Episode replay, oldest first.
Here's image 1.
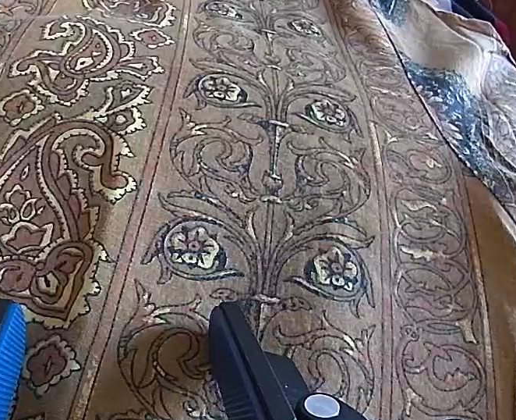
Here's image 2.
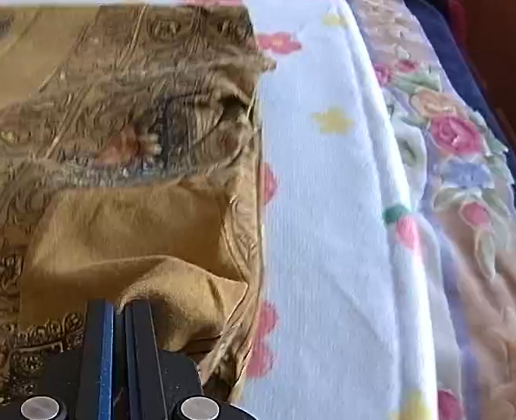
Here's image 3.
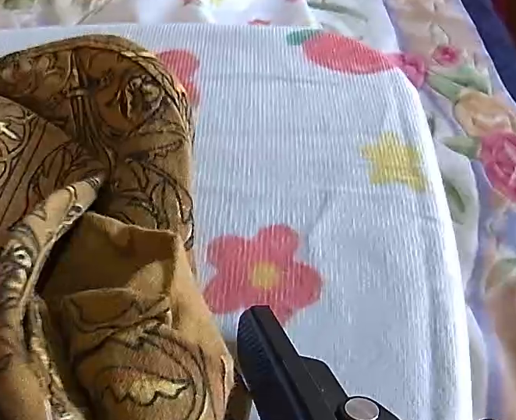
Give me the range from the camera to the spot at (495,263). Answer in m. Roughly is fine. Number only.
0.45
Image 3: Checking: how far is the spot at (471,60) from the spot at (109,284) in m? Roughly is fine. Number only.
0.69
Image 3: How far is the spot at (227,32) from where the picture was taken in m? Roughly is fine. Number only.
0.20
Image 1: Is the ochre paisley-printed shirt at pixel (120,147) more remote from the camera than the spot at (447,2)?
No
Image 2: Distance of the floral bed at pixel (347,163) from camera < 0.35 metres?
Yes
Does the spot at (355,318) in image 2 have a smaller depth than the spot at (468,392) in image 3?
No
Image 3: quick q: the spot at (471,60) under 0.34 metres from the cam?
No
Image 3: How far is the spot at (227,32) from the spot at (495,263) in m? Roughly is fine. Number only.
0.39
